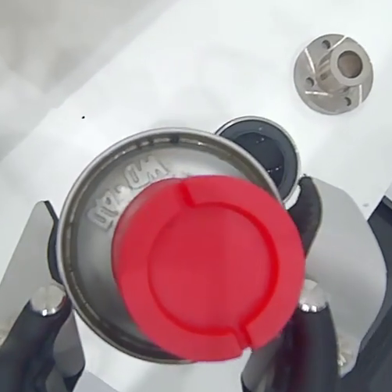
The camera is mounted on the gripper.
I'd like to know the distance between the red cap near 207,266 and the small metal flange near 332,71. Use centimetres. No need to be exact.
Looks like 23 centimeters.
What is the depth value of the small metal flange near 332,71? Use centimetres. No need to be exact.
Depth: 24 centimeters.
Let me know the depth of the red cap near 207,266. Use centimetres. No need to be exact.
Close to 7 centimeters.
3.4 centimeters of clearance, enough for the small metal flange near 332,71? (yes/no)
No
